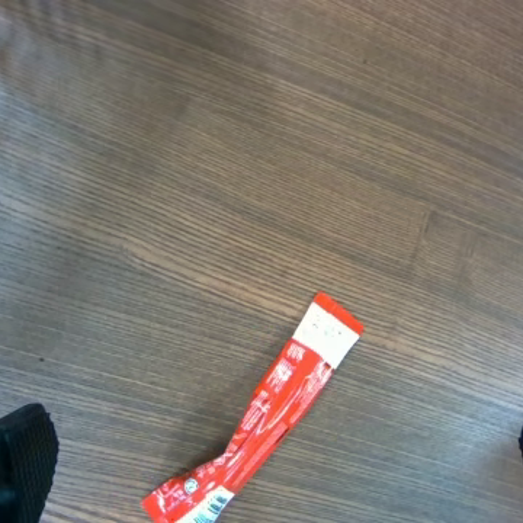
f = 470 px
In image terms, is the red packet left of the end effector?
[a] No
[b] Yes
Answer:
[b]
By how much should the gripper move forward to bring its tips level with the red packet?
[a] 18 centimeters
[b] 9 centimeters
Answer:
[b]
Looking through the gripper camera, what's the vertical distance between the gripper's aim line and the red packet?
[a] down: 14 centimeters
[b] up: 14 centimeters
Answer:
[a]
